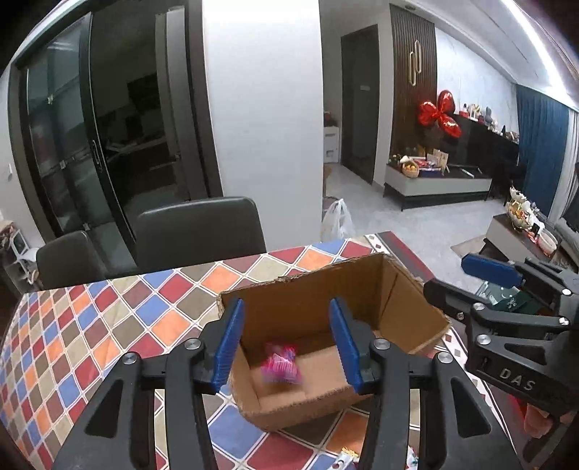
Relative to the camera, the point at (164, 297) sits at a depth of 427 millimeters.
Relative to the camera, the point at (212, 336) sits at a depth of 82 millimeters.
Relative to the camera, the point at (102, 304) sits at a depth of 396 millimeters.
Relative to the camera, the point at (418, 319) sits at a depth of 238 millimeters.
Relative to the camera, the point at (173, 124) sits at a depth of 1073 millimeters.
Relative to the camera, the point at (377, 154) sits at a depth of 2275 millimeters.
